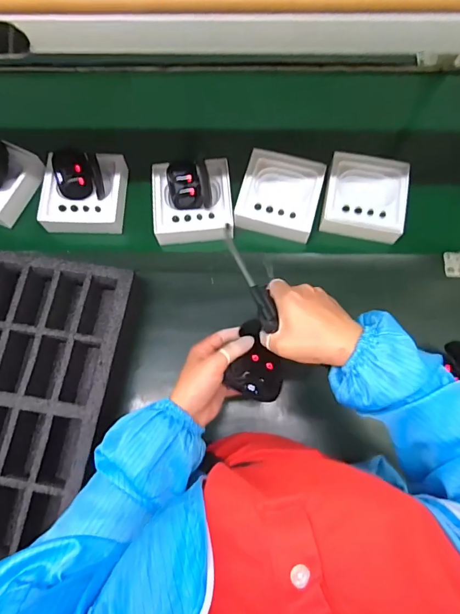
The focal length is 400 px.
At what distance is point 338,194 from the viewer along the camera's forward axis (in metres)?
0.708

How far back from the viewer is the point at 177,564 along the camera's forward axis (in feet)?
0.758

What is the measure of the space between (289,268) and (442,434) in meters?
0.401

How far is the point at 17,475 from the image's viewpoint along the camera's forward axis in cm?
55.4

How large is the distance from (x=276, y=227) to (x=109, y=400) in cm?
39.2

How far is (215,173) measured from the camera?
71.4cm

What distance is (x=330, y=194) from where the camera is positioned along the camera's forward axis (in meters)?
0.702

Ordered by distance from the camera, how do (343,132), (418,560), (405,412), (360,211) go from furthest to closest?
(343,132) > (360,211) > (405,412) > (418,560)

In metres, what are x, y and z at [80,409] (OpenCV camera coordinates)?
(-0.211, 0.145, 0.567)

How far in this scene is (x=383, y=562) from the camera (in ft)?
0.738

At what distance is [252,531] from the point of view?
249mm

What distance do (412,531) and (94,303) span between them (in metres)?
0.556

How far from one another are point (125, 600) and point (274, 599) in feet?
0.278

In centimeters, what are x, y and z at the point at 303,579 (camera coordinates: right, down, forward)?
(4.1, 15.3, 22.5)

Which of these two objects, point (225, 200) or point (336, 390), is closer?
point (336, 390)

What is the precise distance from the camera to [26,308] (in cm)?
61.4

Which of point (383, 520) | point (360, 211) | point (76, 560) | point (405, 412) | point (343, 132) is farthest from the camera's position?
point (343, 132)

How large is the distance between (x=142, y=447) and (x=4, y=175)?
61.3 centimetres

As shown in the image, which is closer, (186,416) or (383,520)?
(383,520)

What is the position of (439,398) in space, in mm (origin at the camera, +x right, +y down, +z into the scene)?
(189, 82, 361)

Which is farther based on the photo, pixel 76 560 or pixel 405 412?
pixel 405 412

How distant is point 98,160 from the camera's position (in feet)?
2.311

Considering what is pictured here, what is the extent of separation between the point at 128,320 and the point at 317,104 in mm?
729
